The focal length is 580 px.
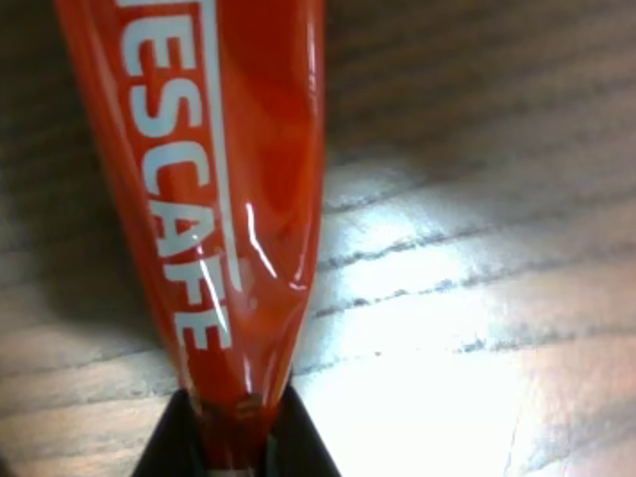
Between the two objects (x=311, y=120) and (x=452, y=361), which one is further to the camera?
(x=452, y=361)

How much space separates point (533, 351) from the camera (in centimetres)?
9.5

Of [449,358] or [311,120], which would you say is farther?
[449,358]

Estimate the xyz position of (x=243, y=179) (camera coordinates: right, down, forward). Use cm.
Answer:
(-0.9, -0.7, 6.9)

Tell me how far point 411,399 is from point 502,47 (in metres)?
0.056

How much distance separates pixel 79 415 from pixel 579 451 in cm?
8.7

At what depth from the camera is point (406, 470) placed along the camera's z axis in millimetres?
108

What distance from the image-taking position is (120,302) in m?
0.087

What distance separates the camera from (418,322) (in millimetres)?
91

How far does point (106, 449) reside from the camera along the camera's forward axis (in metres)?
0.103

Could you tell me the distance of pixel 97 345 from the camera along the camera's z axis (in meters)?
0.090

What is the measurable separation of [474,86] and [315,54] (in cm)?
2.0

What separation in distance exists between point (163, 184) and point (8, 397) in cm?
5.7

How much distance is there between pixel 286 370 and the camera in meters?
0.082

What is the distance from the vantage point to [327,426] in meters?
0.102

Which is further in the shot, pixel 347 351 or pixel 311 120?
pixel 347 351

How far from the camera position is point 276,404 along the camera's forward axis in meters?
0.082

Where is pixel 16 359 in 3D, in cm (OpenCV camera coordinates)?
(-5.0, 2.1, 9.1)

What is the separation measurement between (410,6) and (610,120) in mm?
29

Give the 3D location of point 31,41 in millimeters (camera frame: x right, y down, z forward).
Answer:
(-35, -24, 67)

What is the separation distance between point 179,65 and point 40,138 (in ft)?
0.080
